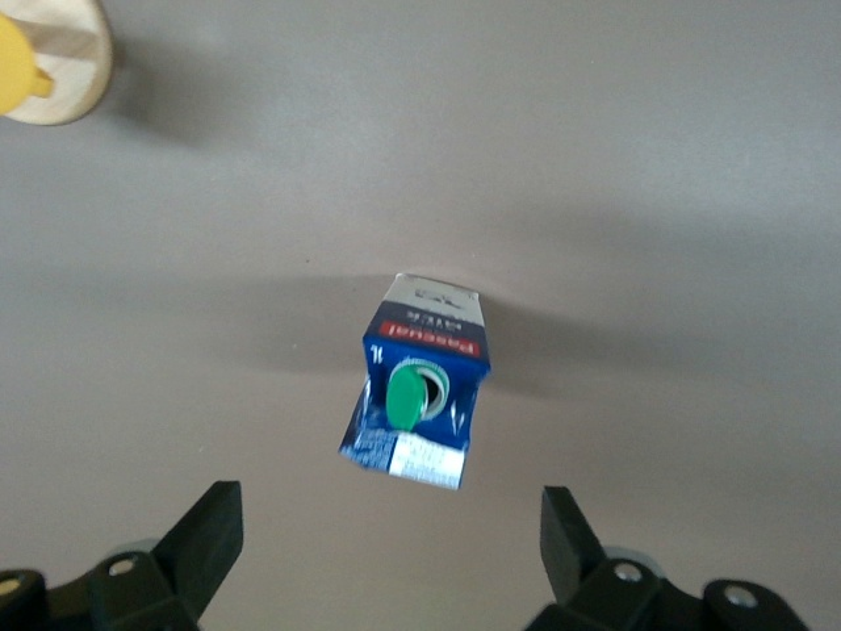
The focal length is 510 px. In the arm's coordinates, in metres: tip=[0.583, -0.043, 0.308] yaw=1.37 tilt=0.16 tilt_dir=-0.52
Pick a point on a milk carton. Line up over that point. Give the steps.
Milk carton: pixel (421, 388)
Spot straight below the gripper: (413, 397)
Gap right in the picture ≈ 0.004 m
Gap up in the picture ≈ 0.004 m
Picture right, in the arm's axes = (cos(yaw), sin(yaw)) = (cos(1.37), sin(1.37)) = (0.199, 0.980)
Picture up, in the arm's axes = (-sin(yaw), cos(yaw)) = (-0.980, 0.199)
Move = gap right * picture right + gap up * picture up = 0.004 * (0.199, 0.980) + 0.004 * (-0.980, 0.199) = (-0.003, 0.005) m
New position = tip + move = (0.583, -0.043) + (-0.003, 0.005) = (0.580, -0.038) m
Length of the move = sqrt((-0.003)^2 + 0.005^2) = 0.006 m
Lined up to begin with (within 0.02 m)? 0.006 < 0.02, so yes
